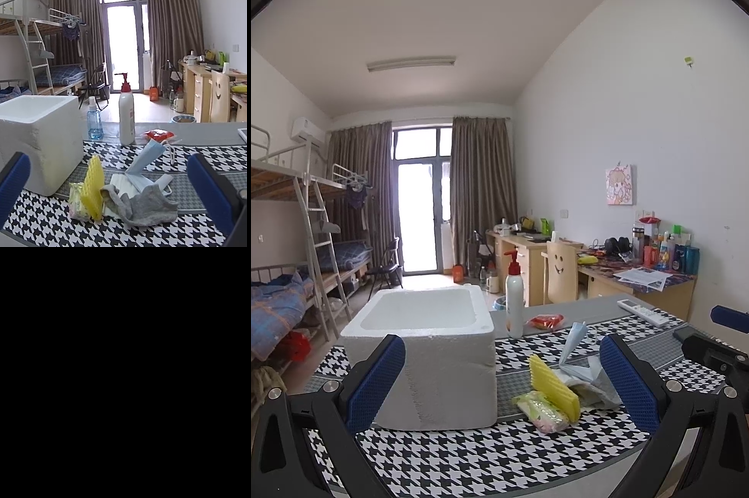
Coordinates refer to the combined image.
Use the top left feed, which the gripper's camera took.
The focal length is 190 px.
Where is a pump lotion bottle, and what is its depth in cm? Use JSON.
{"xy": [126, 111], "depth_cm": 49.8}
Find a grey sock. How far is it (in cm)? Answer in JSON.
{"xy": [146, 202], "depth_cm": 26.8}
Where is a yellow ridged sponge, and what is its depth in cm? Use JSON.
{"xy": [94, 179], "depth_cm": 29.7}
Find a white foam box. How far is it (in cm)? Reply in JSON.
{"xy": [33, 136], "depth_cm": 29.1}
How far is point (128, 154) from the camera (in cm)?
47.6
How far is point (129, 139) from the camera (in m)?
0.517
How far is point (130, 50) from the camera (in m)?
4.065
